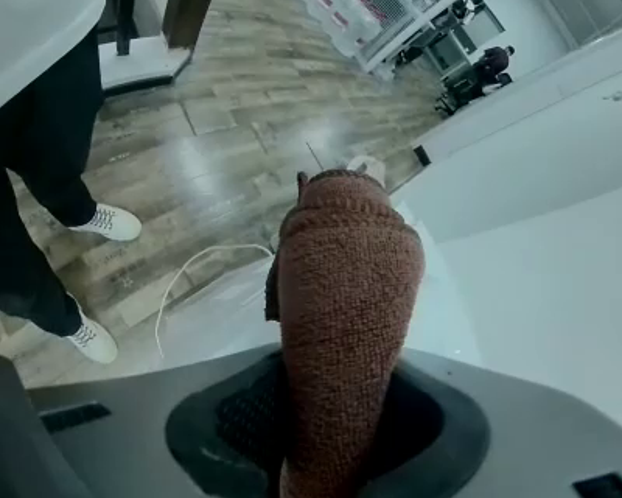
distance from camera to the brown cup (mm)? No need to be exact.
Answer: can't see any brown cup
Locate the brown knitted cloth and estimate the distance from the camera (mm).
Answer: <339, 310>, 78mm
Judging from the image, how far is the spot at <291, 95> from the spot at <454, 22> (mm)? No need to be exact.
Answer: 2568
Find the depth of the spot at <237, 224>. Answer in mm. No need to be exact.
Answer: 998
